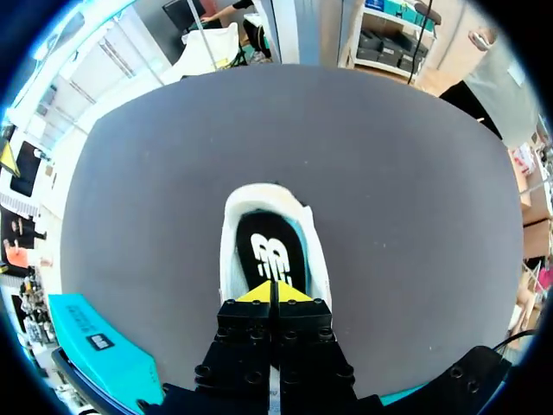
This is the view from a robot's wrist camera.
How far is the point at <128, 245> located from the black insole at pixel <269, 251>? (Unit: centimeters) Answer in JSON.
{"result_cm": 29.6}
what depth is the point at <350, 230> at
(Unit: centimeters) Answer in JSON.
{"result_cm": 22.0}
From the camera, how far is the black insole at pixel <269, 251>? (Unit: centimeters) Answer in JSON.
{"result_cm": 14.9}
